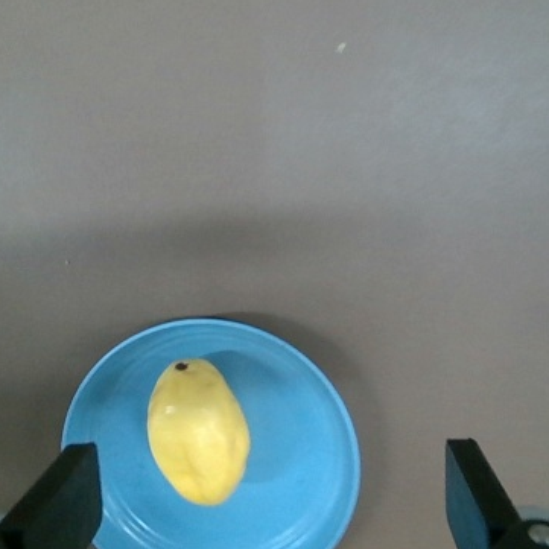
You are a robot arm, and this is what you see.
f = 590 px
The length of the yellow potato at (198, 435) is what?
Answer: It's about 8.8 cm long.
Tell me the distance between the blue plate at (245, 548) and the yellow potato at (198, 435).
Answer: 11.7 cm
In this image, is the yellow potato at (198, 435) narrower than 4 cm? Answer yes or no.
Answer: no
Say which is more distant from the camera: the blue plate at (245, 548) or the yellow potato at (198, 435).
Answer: It would be the blue plate.
